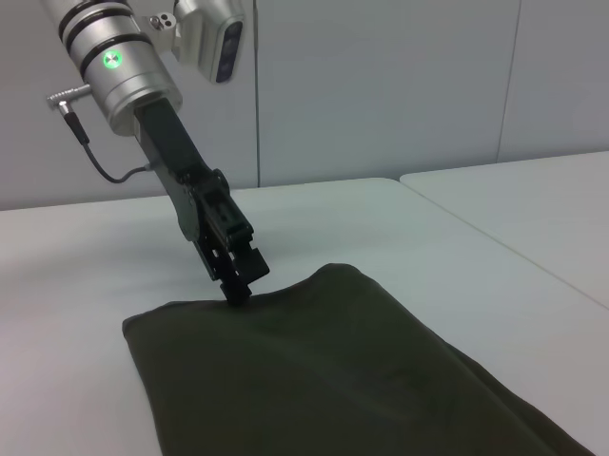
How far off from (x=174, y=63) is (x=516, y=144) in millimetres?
537

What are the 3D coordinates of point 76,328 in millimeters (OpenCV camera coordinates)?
(-185, 78, 460)

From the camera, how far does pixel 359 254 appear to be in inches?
23.35

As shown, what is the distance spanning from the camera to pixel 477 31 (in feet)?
2.68

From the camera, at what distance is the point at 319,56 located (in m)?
0.76

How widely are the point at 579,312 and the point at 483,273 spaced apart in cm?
9.3

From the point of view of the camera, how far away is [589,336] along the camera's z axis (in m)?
0.46

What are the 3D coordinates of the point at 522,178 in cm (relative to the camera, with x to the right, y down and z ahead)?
(30.8, -7.4, 84.0)

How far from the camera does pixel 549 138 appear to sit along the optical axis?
931mm

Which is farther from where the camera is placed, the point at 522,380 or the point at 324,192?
the point at 324,192

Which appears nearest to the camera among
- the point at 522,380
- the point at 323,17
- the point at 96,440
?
the point at 96,440

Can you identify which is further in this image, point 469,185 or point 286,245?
point 469,185

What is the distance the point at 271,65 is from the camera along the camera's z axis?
74.5 cm

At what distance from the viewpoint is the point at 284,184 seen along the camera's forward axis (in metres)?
0.81

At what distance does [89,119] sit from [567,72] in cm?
69.4

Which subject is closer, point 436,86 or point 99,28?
point 99,28

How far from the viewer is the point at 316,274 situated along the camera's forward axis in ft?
1.75

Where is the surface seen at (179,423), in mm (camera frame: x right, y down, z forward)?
(-79, 117, 351)

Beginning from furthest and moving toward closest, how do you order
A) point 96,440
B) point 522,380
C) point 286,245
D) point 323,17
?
point 323,17 → point 286,245 → point 522,380 → point 96,440

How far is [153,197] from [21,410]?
0.41 meters

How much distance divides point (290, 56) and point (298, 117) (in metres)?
0.08

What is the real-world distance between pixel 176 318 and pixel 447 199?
0.42m

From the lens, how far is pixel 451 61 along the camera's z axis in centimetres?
82.2
